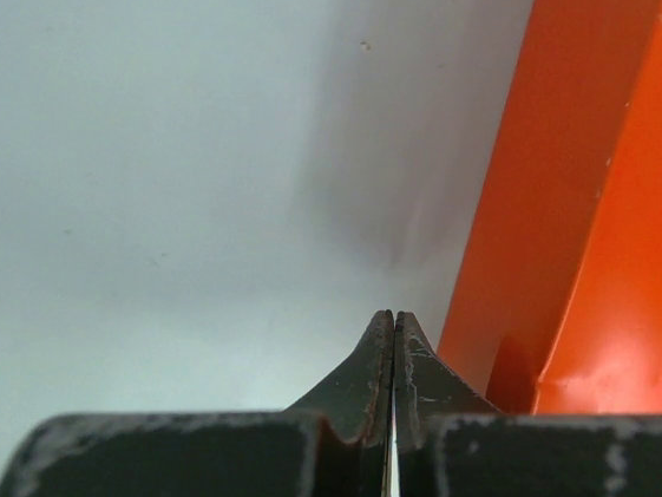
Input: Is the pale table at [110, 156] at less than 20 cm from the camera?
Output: yes
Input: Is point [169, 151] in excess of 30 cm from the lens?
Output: no
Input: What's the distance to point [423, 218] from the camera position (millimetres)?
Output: about 159 mm
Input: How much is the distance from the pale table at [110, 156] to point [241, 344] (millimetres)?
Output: about 66 mm
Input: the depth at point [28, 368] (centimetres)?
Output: about 16.2 cm
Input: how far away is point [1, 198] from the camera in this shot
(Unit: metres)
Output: about 0.151 m
